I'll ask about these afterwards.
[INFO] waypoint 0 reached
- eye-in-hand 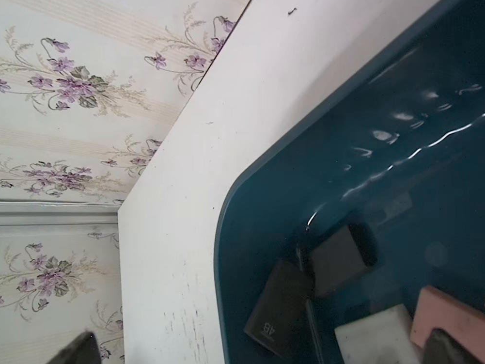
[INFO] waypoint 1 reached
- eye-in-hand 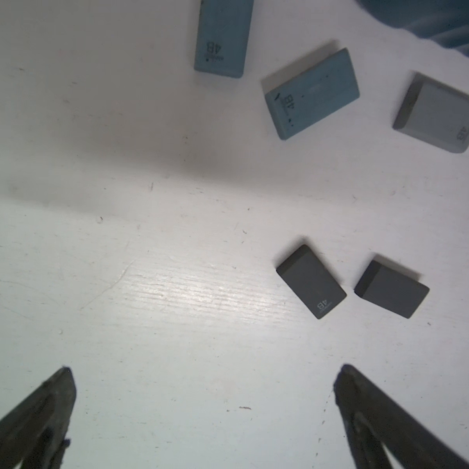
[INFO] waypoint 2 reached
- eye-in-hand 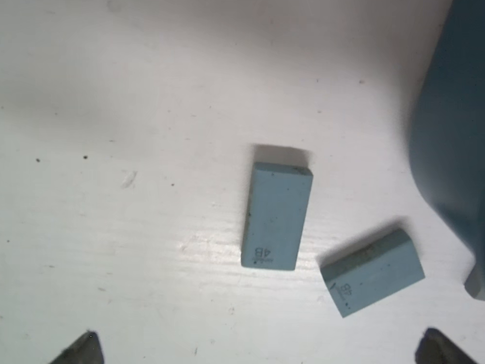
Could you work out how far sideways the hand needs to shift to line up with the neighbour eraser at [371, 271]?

Right: 5.0 cm.

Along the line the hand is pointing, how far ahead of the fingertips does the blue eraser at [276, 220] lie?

5.0 cm.

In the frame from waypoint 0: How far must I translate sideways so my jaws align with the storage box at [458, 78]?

Right: 7.9 cm.

